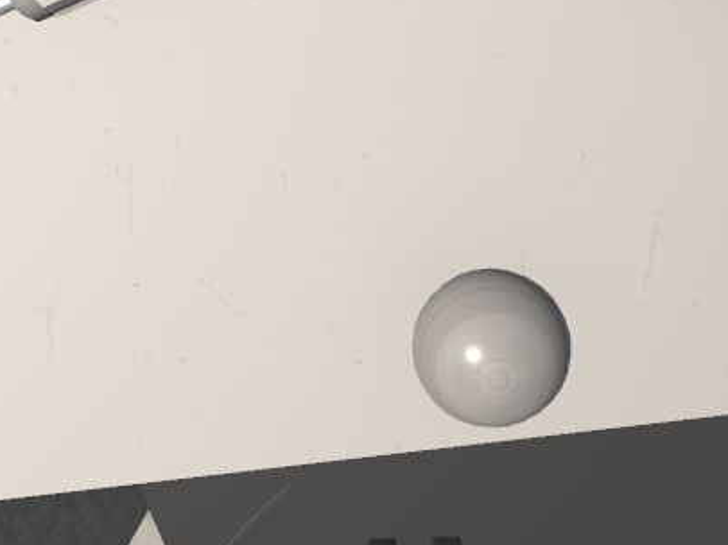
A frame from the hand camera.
Looking at this photo, would you say point 443,468 is nearer to the camera than the ball at 492,348?
A. No B. Yes
A.
Looking at this photo, what's the depth of point 716,318?
A. 0.176 meters B. 0.313 meters
B.
How far off is point 194,275 from whoever took this picture?
A. 0.322 meters B. 0.095 meters C. 0.175 meters D. 0.594 meters
A.
